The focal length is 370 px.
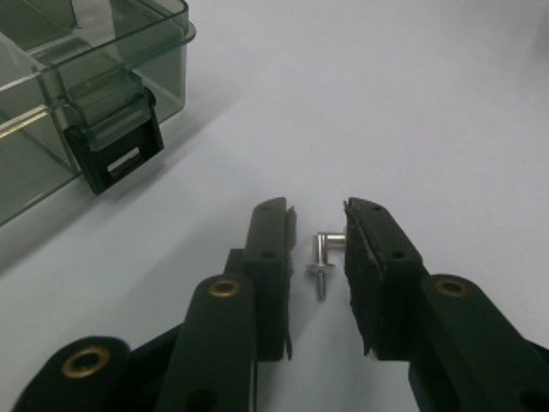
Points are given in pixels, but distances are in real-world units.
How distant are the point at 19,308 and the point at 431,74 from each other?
8.13 inches

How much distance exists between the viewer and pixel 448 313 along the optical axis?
0.202ft

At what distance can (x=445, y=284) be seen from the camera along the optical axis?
0.070 meters

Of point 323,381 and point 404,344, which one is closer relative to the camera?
point 404,344

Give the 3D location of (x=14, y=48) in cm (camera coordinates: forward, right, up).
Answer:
(9.0, -6.2, 3.8)

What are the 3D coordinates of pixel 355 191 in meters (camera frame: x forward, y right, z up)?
(0.141, 0.031, 0.006)

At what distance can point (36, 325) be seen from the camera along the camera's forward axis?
0.095 meters

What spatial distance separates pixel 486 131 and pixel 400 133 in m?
0.050

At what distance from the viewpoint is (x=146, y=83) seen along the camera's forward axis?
0.376 feet

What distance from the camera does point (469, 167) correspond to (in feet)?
0.533

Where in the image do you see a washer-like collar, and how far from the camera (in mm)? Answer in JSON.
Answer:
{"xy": [321, 258], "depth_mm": 118}

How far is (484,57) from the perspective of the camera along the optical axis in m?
0.222

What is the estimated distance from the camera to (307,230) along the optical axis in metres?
0.127

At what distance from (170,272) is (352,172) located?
7.8cm

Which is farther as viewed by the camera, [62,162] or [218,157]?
[218,157]

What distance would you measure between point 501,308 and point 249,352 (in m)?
0.108

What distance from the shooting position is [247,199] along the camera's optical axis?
0.424ft

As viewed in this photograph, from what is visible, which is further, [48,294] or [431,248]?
[431,248]
